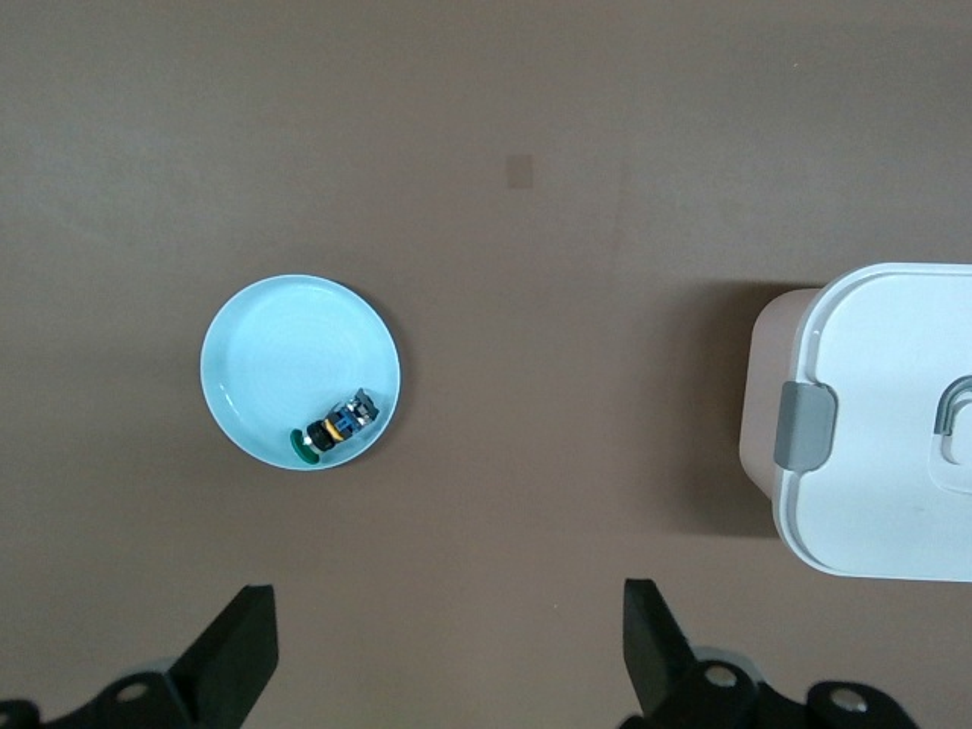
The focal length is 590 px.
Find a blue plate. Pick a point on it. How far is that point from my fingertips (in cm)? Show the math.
Where the fingertips would meet: at (453, 593), depth ≈ 16.4 cm
Blue plate: at (295, 342), depth ≈ 55.8 cm
Forward = object depth - fingertip depth = 55.8 - 16.4 = 39.4 cm
Right of the fingertips ≈ -17.5 cm
Down from the fingertips ≈ -8.9 cm
Straight-line distance = sqrt(forward^2 + right^2 + down^2) = sqrt(39.4^2 + (-17.5)^2 + (-8.9)^2) = 44.0 cm
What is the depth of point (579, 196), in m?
0.539
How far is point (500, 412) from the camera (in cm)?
57.4
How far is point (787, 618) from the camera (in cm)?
61.7
